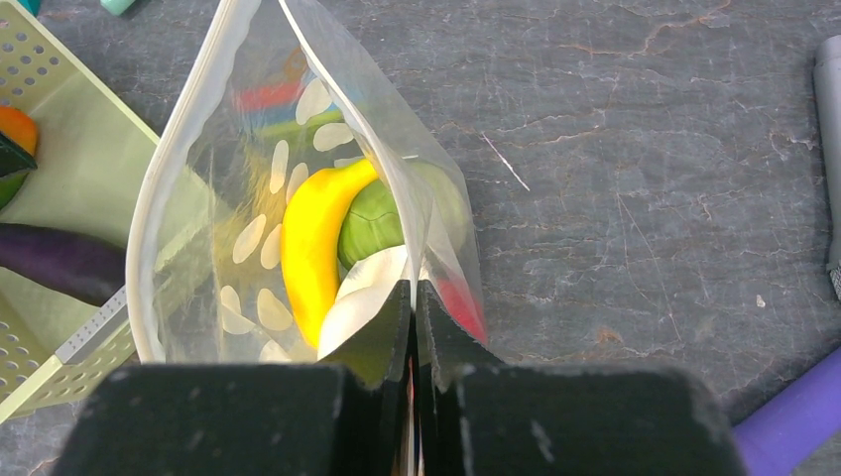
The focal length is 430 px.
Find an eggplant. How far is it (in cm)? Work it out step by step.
Location: (71, 262)
Opposite edges: (49, 287), (70, 232)
Apparent size = √((70 - 49)² + (287 - 232)²) = 59 px
True size ≈ 4.6 cm
Distance = focal length · true size / apparent size = 430 · 4.6 / 59 = 33.5 cm
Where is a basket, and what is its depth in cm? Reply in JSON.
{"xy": [77, 101], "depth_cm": 42.0}
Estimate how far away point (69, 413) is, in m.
0.347
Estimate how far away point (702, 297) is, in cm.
33.9
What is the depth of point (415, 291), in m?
0.130
